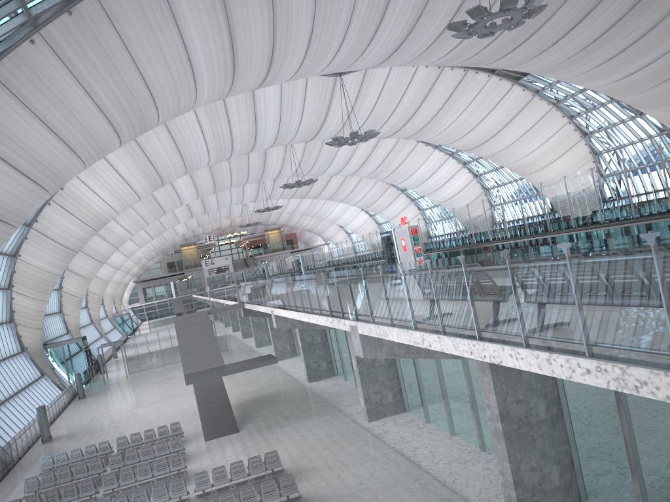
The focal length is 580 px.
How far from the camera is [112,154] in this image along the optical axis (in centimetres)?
3886

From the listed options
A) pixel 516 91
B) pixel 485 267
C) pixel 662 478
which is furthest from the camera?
pixel 516 91

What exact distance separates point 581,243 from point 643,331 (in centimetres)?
88

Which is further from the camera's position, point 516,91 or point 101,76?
point 516,91

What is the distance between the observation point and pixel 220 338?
49595mm

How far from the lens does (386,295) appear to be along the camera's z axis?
9.80 m

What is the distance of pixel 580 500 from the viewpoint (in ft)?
42.3

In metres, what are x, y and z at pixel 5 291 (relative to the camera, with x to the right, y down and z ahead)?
(-21.88, 2.72, 38.54)

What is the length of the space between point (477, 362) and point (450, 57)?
86.4 ft

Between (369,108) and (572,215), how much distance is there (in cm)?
3420

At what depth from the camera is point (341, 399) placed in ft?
87.0

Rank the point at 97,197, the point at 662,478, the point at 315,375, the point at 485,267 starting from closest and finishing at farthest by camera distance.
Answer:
the point at 485,267, the point at 662,478, the point at 315,375, the point at 97,197

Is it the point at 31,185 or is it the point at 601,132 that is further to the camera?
the point at 601,132

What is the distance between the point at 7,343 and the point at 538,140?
44.6 m

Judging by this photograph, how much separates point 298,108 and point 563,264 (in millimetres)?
40550

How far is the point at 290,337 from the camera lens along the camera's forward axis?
137ft

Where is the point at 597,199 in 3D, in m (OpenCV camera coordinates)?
(6.02, -1.19, 13.32)

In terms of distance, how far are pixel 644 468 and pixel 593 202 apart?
583 cm

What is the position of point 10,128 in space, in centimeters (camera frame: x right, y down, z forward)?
(-1243, -469, 2220)

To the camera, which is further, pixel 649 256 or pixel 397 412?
pixel 397 412

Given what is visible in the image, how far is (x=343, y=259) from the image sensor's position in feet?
109

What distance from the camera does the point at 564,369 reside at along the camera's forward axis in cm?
560

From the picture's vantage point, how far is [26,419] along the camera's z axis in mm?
32635
